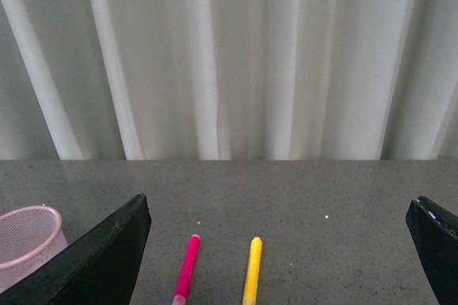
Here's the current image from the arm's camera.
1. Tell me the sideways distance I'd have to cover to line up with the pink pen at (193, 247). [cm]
Something like 8.4cm left.
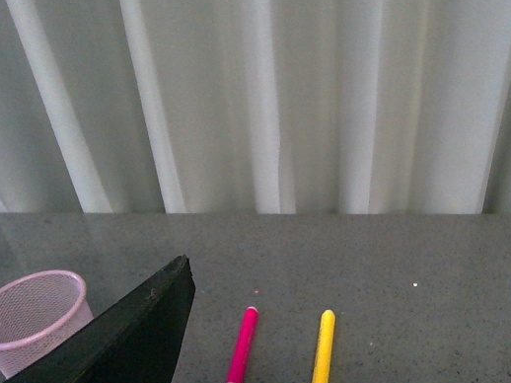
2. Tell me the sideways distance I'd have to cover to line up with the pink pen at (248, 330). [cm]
Something like 8.2cm left.
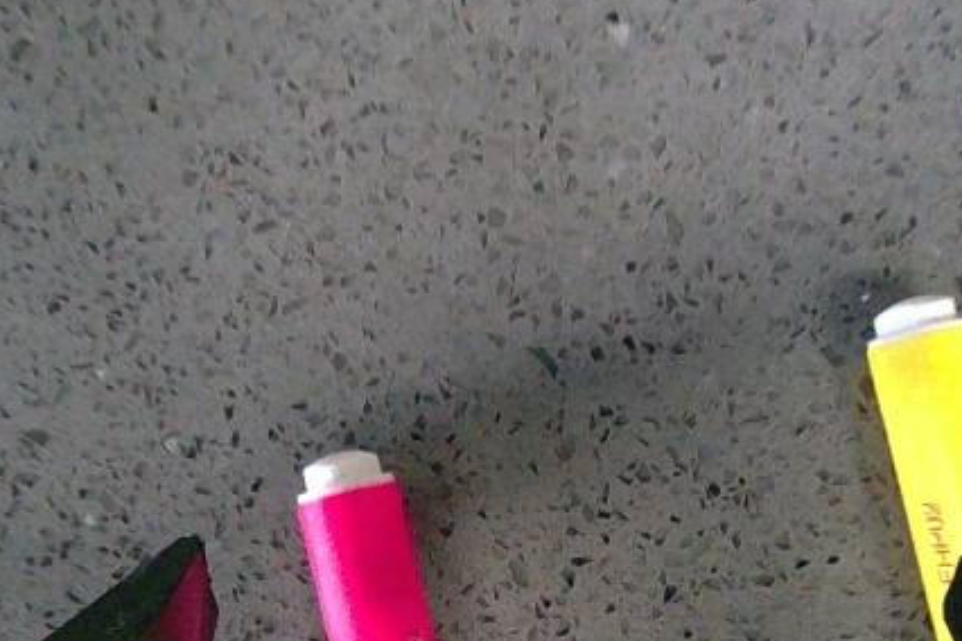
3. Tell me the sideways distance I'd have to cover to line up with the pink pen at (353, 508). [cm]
Something like 2.7cm left.
